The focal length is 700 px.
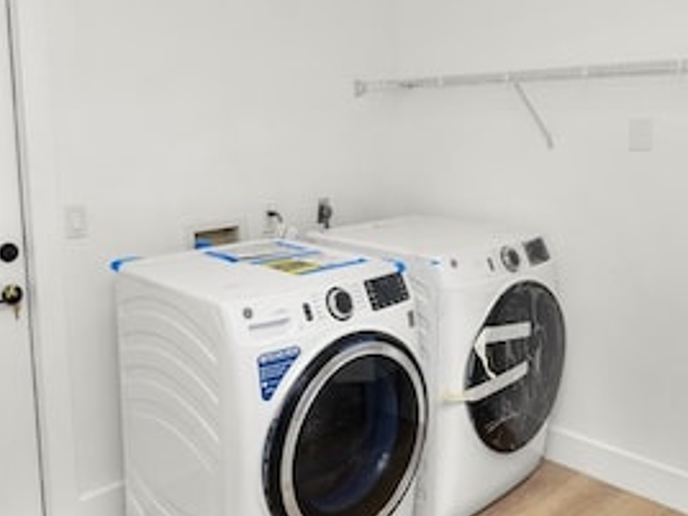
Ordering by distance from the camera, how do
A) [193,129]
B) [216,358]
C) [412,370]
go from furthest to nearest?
[193,129] > [412,370] > [216,358]

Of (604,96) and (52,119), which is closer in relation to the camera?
(52,119)

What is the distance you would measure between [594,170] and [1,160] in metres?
2.12

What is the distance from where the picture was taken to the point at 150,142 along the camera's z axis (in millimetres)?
2459

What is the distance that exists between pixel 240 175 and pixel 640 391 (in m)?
1.74

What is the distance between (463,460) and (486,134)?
4.40ft

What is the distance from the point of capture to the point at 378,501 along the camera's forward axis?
7.07 ft

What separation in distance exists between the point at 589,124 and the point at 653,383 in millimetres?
993

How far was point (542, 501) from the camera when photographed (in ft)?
9.06

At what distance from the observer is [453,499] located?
2.52 metres

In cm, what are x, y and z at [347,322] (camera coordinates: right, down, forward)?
(0, 17, 197)

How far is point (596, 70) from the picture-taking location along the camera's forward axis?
2546mm

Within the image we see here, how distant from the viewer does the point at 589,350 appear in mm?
2871

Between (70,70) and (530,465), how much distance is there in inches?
88.2

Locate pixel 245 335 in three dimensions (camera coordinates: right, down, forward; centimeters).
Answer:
(-26, 19, 178)

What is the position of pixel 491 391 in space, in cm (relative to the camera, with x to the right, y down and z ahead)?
(50, 45, 247)

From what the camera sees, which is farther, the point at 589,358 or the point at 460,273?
the point at 589,358

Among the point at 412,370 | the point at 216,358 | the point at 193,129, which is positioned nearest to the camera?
the point at 216,358

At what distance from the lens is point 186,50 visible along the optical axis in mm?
2513

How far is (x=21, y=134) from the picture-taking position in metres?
2.14

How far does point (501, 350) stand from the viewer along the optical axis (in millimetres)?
2498

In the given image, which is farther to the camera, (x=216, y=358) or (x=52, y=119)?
(x=52, y=119)

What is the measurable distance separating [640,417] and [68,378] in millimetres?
2094
